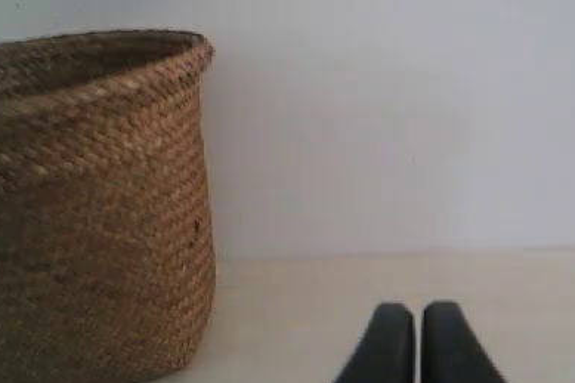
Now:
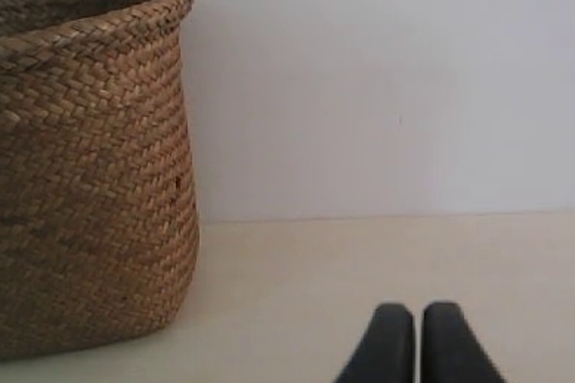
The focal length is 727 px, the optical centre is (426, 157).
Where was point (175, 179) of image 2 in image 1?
[193, 224]
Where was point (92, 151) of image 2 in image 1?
[114, 200]
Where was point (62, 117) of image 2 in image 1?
[87, 169]
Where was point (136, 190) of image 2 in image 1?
[156, 235]
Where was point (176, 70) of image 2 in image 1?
[196, 119]
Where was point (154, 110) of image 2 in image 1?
[175, 158]
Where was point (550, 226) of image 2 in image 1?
[560, 266]
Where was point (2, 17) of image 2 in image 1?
[29, 69]
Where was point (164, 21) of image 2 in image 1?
[186, 75]
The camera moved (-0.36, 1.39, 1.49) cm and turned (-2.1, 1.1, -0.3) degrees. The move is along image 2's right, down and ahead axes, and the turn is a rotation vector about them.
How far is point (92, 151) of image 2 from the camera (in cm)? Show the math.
In image 1: (114, 200)
Lens distortion: small
Without the rotation = (114, 200) rotated by (2.1, -1.1, 0.3) degrees = (98, 172)
Shift in y = 172 - 151 = 21 px
Pixels from centre = 172 - 157 = 15 px
Depth = (focal length · move down - pixels from centre · move ahead) / shift = (727 · 1.39 - 15 · 1.49) / 21 = (1010.53 - 22.35) / 21 = 988.18 / 21 = 47.1 cm
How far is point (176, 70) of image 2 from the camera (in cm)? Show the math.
In image 1: (196, 119)
Lens distortion: small
Without the rotation = (196, 119) rotated by (2.1, -1.1, 0.3) degrees = (180, 91)
Shift in y = 91 - 70 = 21 px
Pixels from centre = 91 - 157 = -66 px
Depth = (focal length · move down - pixels from centre · move ahead) / shift = (727 · 1.39 - (-66) · 1.49) / 21 = (1010.53 - (-98.34)) / 21 = 1108.87 / 21 = 52.8 cm
